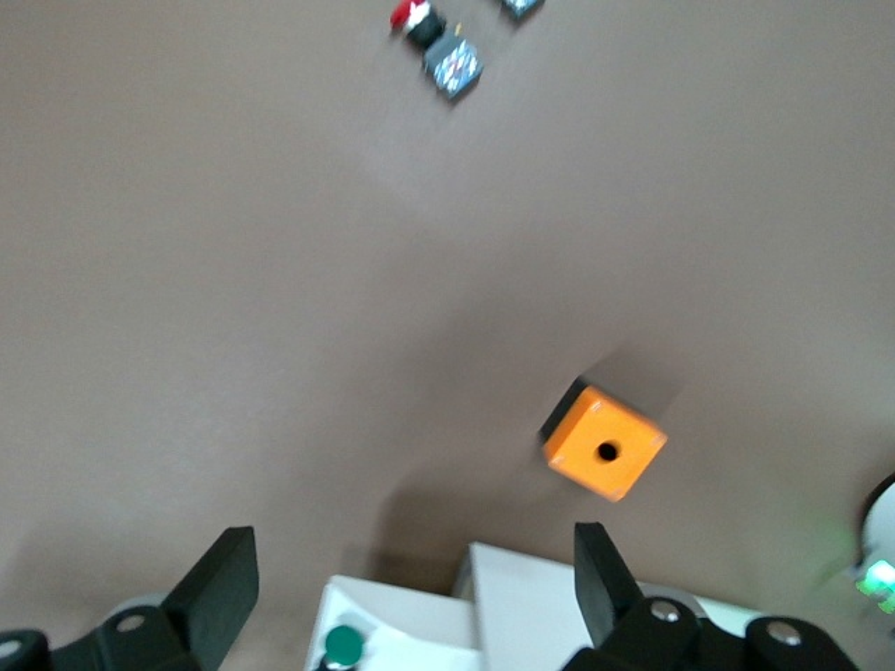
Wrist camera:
Depth of the orange box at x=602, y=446 from the viewer?
Answer:
48.9 centimetres
How far away along the pointing direction is the green button from the gripper fingertips?
Answer:
29.1 centimetres
Please give the horizontal and the vertical move that line up the jaws with the green button.
Answer:
8.3 centimetres left; 25.3 centimetres down
how far sideways is the orange box from the tool tip
Answer:
15.1 centimetres right
